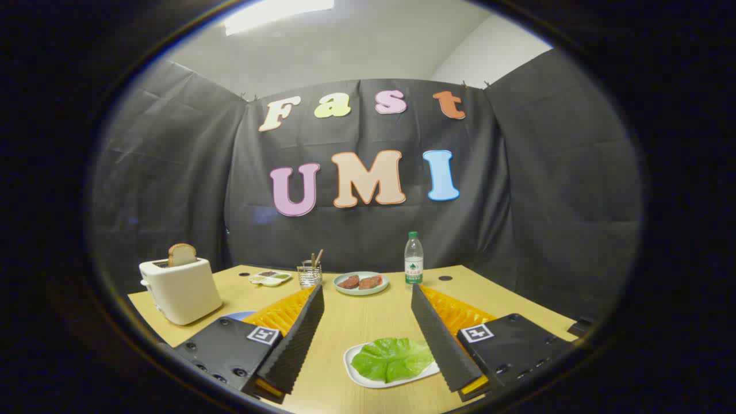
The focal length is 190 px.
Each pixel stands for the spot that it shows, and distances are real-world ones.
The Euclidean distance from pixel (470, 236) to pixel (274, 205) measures 1.103m.
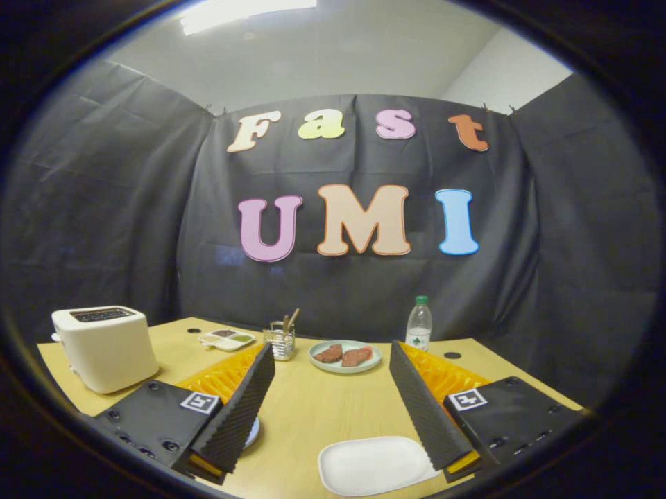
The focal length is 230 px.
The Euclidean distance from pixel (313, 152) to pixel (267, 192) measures 0.303m.
